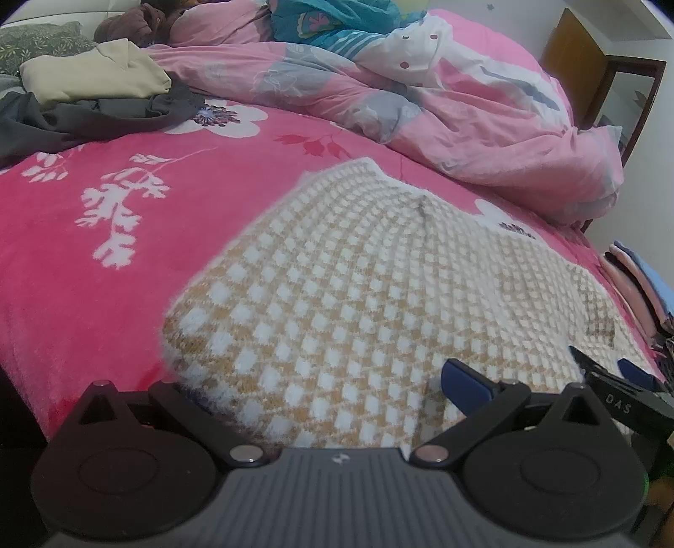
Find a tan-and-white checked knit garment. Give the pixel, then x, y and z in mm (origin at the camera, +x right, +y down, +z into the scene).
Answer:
(358,287), at (10, 0, 168)

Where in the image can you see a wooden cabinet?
(577, 55)

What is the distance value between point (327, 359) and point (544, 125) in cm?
80.1

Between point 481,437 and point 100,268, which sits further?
point 100,268

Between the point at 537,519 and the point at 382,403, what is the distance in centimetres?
9.4

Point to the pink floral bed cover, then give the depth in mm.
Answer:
(84, 252), 149 mm

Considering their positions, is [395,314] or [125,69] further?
[125,69]

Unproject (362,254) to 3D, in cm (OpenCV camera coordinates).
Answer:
(1.4, -2.0, 18.9)

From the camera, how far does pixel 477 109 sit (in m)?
0.612

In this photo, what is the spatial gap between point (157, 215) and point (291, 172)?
183mm

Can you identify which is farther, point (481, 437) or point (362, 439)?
point (362, 439)

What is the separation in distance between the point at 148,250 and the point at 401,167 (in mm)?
472

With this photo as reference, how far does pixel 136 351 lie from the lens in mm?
128

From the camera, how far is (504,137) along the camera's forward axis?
57.4 cm

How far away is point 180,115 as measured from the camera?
1.177 feet

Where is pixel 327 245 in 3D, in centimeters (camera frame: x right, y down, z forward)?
(-0.7, -2.5, 18.2)

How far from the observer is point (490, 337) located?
0.165 metres

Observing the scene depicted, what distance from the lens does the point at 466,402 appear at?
110mm

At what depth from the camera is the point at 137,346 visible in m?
0.130

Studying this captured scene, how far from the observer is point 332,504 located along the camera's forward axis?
4.6 centimetres
